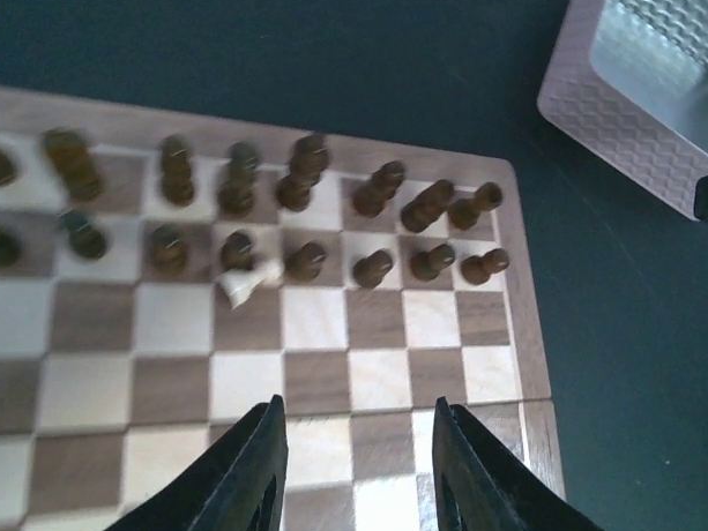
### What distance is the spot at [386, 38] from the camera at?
30.5 centimetres

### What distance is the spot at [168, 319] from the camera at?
19.0 centimetres

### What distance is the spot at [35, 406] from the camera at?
16.7 centimetres

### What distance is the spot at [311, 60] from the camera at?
28.0 centimetres

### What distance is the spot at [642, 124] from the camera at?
30.5 centimetres

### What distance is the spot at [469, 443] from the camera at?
7.0 centimetres

